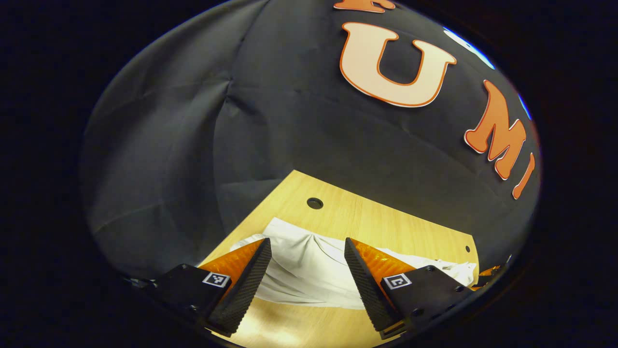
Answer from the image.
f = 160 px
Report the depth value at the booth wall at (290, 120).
46.3 cm.
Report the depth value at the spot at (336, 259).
32.1 cm.
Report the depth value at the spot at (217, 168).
47.9 cm.
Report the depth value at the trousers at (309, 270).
28.2 cm.
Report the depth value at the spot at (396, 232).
45.9 cm.
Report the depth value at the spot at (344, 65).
30.0 cm.
